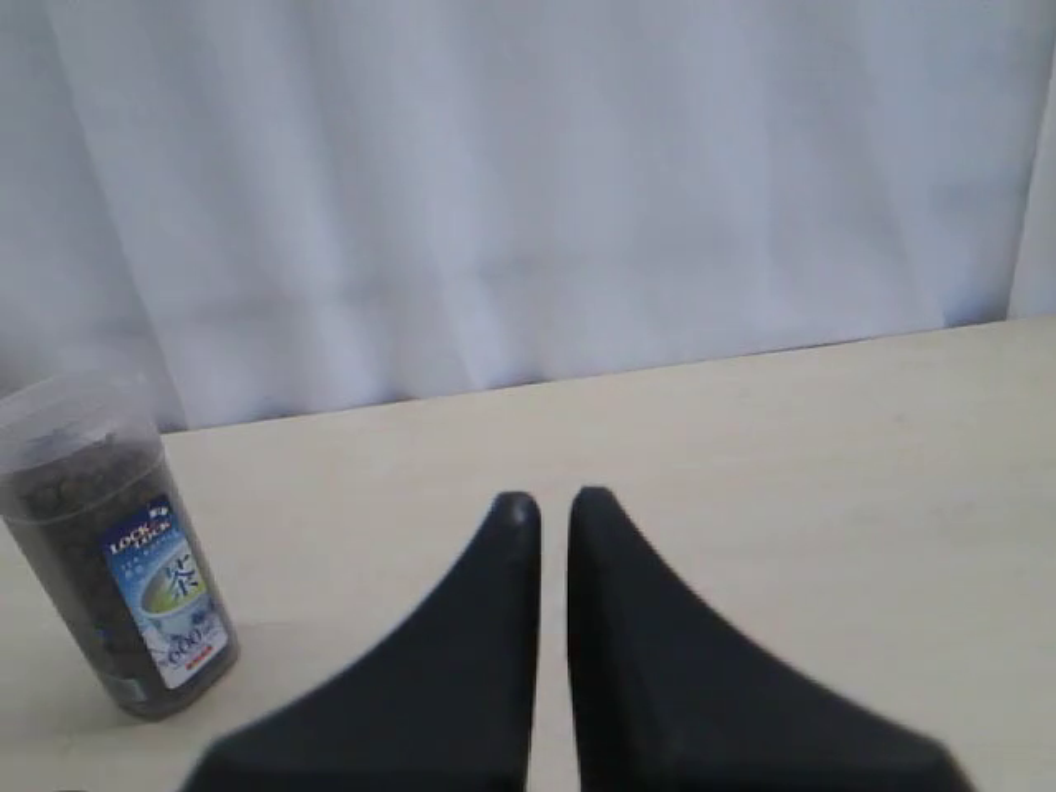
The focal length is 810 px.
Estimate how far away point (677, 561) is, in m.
0.464
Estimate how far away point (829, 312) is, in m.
0.671
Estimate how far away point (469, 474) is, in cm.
59.6
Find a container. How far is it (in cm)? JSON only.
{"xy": [93, 510], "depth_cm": 37.5}
